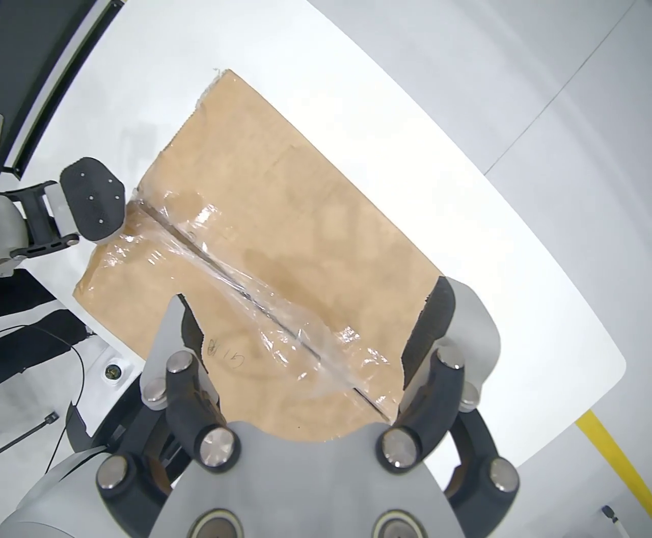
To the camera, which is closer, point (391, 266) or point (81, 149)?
point (391, 266)

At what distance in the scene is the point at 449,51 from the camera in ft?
2.589

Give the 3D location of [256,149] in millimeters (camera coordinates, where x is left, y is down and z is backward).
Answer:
(46, -95, -184)

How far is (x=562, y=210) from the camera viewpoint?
865mm

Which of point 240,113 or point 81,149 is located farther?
point 81,149

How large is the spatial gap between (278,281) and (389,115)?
11.28 inches

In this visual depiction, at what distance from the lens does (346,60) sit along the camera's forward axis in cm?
31.2

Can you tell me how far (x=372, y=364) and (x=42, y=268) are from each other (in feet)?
1.668

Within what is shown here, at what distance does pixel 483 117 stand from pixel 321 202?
999mm

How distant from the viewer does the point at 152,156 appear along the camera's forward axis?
0.343 meters

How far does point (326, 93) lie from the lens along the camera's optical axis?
0.321 m

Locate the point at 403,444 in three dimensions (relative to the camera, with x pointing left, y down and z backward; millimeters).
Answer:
(-21, 41, -60)

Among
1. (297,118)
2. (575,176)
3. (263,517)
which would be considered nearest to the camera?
(263,517)

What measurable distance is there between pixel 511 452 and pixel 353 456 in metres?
0.545

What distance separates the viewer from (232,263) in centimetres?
19.6

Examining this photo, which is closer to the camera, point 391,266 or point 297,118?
point 391,266

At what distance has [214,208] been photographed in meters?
0.191

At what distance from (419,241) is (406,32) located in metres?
0.918

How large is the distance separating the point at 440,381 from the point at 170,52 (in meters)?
0.482

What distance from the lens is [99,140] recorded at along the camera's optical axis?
33.8cm

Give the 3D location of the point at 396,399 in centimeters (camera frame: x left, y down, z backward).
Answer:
(-6.6, 10.5, -21.1)

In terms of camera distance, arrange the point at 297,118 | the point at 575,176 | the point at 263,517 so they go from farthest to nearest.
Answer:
the point at 575,176 → the point at 297,118 → the point at 263,517

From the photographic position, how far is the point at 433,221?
348 mm
